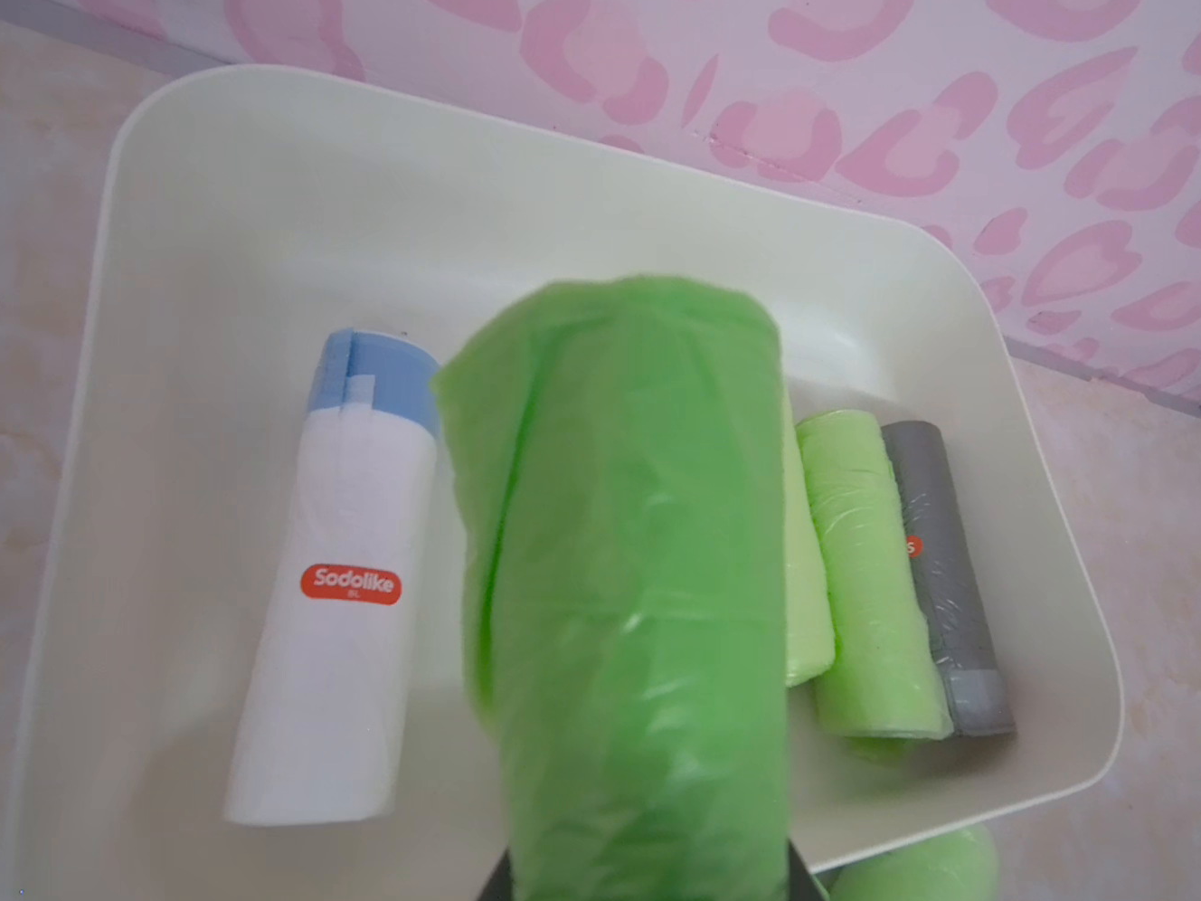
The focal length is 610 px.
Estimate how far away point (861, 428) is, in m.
0.287
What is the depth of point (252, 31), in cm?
28.6
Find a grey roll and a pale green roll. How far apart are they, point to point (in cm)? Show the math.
Grey roll: at (945, 582), depth ~ 28.7 cm
Pale green roll: at (879, 690), depth ~ 24.1 cm
Offset across the image ~ 6.0 cm
Depth offset = 28.7 - 24.1 = 4.6 cm
Distance = sqrt(offset across the image**2 + depth offset**2) = sqrt(6.0**2 + 4.6**2) = 7.6 cm
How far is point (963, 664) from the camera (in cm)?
27.3
